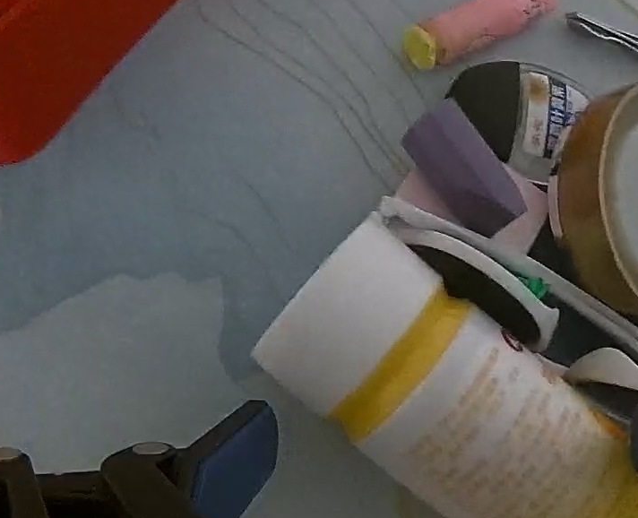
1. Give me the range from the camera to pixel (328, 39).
Roughly 20.9 centimeters.
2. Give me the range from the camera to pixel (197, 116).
Roughly 19.5 centimeters.
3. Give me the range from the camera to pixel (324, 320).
Roughly 14.1 centimeters.
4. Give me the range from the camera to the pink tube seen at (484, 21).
Roughly 20.5 centimeters.
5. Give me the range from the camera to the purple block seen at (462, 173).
Roughly 17.4 centimeters.
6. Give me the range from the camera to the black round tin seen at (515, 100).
Roughly 19.7 centimeters.
